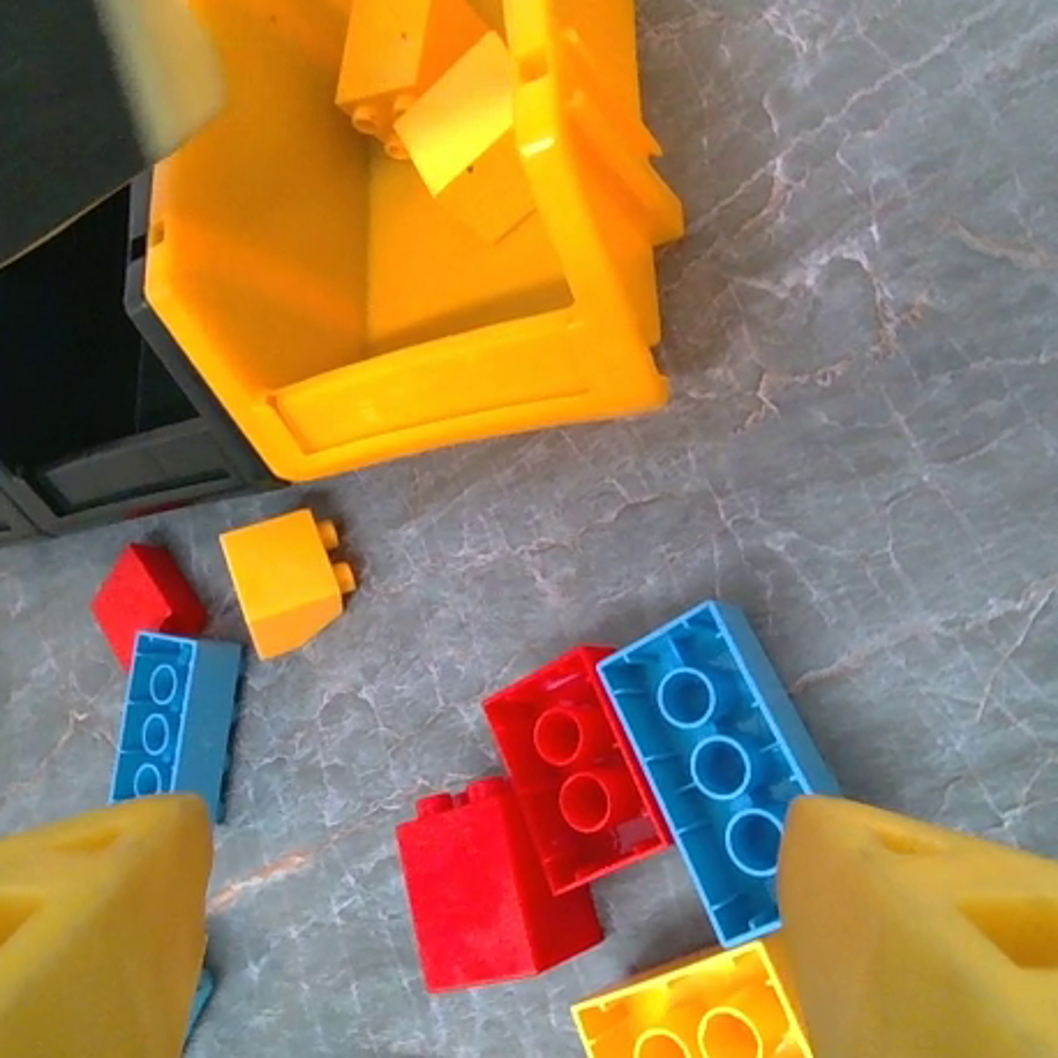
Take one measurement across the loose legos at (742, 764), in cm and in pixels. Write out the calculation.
True size ≈ 3.5 cm
Edge pixels: (658, 803), (809, 735)
Apparent size = √((809 - 658)² + (803 - 735)²) = 166 px
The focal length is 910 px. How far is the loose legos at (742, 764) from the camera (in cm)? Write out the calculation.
Distance = focal length · true size / apparent size = 910 · 3.5 / 166 = 19.2 cm
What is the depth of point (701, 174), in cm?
24.2
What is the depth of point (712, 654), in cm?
20.2
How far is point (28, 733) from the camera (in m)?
0.368
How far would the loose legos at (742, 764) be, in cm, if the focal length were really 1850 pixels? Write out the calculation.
Distance = focal length · true size / apparent size = 1850 · 3.5 / 166 = 39.0 cm
